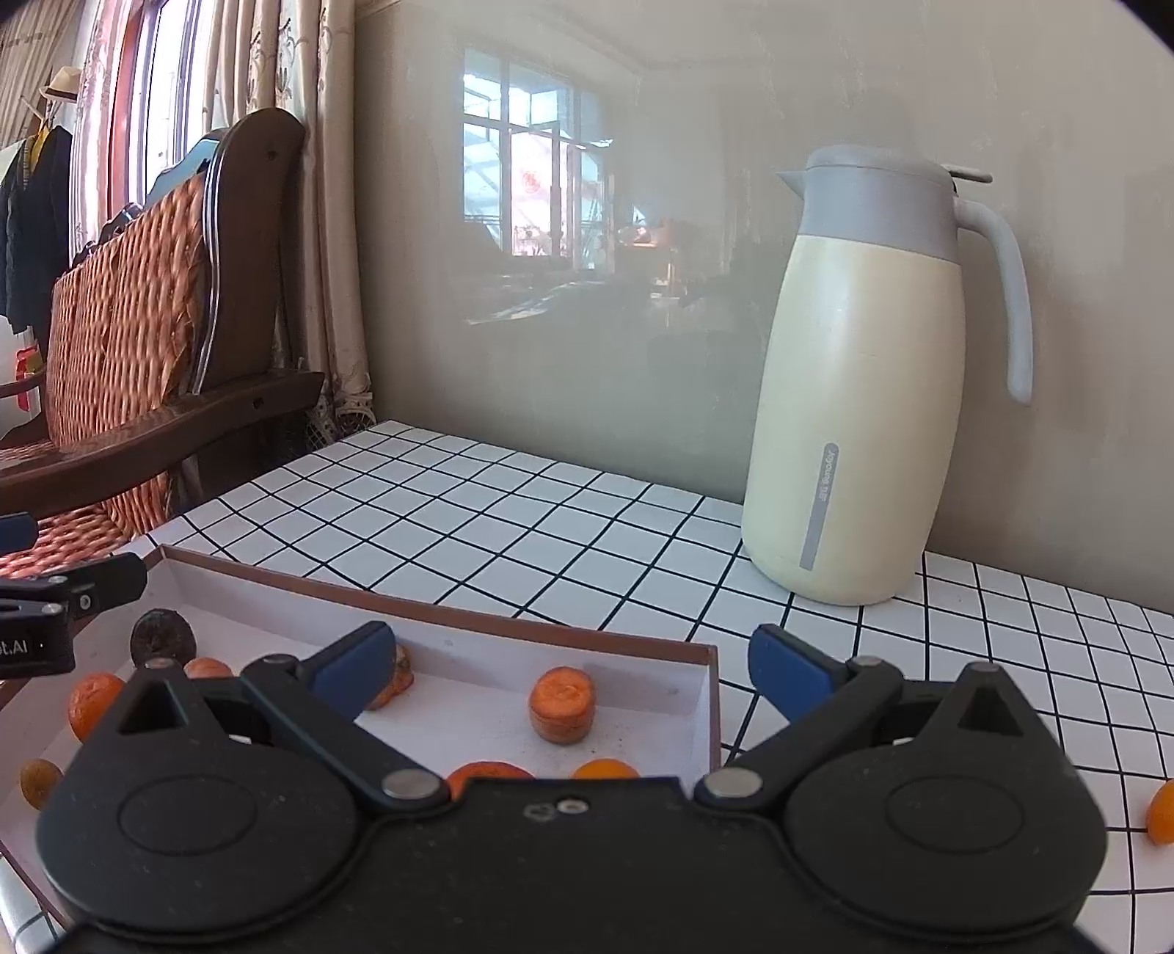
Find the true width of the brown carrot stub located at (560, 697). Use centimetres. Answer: about 3 centimetres
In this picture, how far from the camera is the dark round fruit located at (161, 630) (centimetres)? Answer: about 23 centimetres
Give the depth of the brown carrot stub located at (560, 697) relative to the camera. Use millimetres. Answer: about 219 millimetres
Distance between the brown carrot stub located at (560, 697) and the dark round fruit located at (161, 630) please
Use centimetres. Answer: about 22 centimetres
